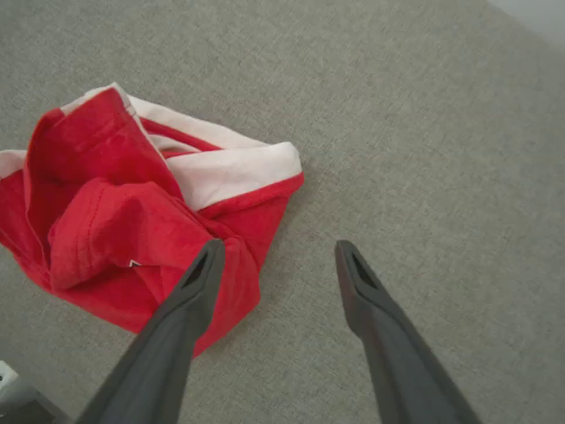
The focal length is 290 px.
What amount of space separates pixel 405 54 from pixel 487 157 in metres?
0.106

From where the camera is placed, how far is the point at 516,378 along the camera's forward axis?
0.649ft

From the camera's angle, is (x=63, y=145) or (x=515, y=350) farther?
(x=515, y=350)

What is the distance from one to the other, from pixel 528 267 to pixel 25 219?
0.332 m

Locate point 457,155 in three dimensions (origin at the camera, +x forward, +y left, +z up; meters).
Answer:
(0.222, -0.134, 0.043)

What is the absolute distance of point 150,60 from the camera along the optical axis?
0.215 meters

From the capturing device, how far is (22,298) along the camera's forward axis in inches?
7.81

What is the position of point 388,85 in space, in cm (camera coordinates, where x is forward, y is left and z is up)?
(22.9, -8.3, 10.0)

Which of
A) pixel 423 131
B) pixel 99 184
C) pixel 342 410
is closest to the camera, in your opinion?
pixel 99 184

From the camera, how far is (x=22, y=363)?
19.6cm

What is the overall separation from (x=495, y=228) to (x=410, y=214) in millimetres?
67

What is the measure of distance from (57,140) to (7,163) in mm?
36

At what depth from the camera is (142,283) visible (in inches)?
6.85

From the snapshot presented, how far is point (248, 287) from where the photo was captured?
0.167m

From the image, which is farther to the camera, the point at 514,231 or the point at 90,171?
the point at 514,231

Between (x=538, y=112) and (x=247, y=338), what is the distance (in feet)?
0.988

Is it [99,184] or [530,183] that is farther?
[530,183]

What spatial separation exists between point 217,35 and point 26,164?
0.160 m

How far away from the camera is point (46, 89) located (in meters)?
0.208

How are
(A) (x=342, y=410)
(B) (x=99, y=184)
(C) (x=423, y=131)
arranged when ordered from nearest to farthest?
(B) (x=99, y=184), (A) (x=342, y=410), (C) (x=423, y=131)

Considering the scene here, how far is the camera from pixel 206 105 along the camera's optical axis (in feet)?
0.693

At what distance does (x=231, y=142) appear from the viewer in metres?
0.191

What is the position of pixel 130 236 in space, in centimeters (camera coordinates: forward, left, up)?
(14.7, 7.8, -1.3)
